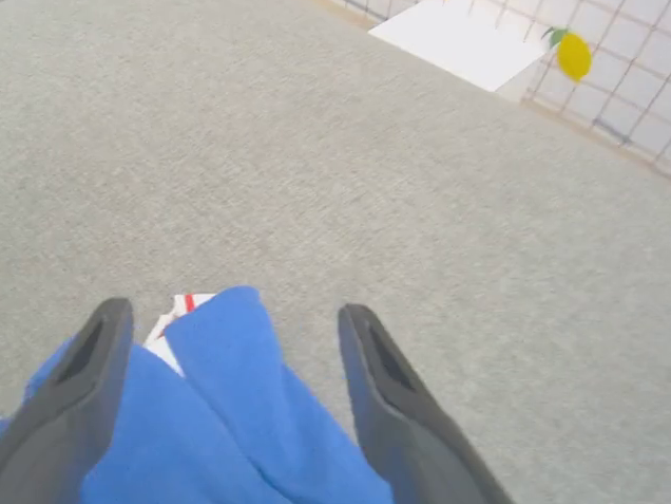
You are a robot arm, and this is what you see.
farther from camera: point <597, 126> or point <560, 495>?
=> point <597, 126>
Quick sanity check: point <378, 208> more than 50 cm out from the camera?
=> No
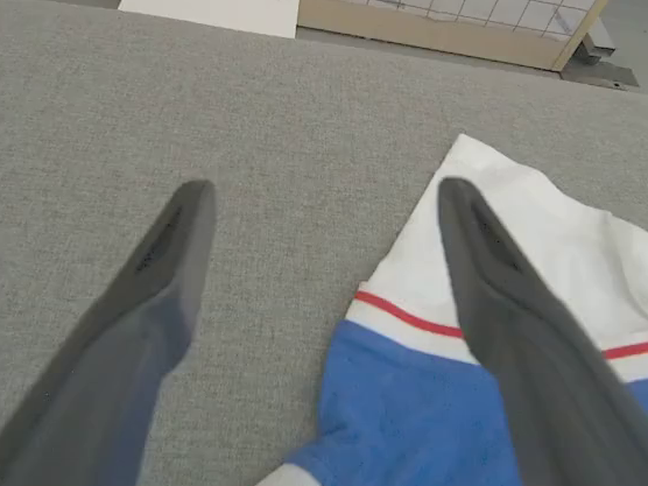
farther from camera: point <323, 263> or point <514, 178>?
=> point <514, 178>
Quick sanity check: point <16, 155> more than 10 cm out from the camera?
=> Yes
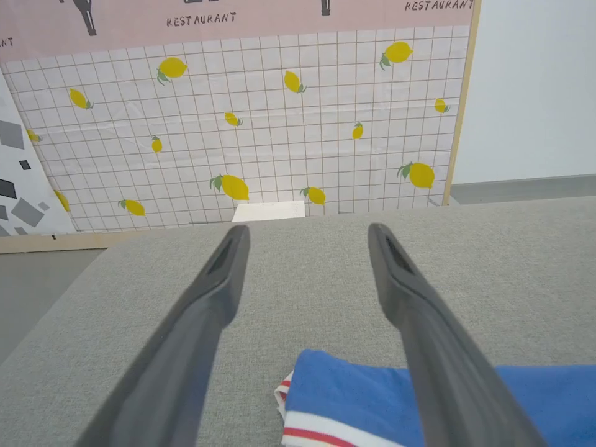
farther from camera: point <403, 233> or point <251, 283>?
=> point <403, 233>
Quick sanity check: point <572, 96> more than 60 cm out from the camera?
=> Yes
